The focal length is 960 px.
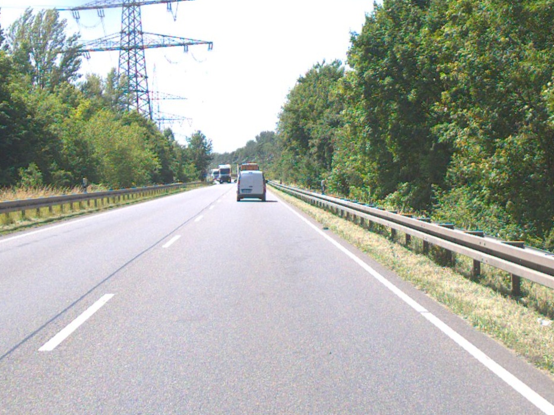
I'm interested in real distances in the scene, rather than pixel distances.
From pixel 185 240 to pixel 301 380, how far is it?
49.3 ft

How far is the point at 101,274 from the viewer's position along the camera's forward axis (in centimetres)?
1440

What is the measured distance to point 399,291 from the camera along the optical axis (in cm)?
1262

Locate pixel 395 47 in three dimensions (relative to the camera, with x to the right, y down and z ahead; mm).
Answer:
(4733, -6093, 37990)

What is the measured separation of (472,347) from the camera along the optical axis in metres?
8.72

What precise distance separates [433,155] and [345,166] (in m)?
24.8

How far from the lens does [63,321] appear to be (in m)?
9.82

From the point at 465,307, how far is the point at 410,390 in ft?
13.9

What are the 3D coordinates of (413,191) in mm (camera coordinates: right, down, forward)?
(5934, -683, 41742)

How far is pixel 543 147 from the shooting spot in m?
24.6

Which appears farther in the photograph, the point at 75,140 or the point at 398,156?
the point at 75,140

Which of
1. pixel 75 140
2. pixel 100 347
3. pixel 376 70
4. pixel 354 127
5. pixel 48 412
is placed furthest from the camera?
pixel 75 140

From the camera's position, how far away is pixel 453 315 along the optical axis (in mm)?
10555

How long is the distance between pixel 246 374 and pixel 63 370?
1.42 meters

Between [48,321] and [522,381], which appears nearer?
[522,381]

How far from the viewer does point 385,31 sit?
40179 millimetres

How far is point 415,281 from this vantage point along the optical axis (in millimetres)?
13815

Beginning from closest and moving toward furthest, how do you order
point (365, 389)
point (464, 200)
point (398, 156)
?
point (365, 389) < point (464, 200) < point (398, 156)

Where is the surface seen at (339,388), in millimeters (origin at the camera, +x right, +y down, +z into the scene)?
(455, 1243, 6953)

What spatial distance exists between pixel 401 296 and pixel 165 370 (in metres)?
5.44

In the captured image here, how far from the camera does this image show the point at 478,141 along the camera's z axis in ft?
83.3

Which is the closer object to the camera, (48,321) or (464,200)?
(48,321)

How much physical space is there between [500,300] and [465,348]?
2741 millimetres
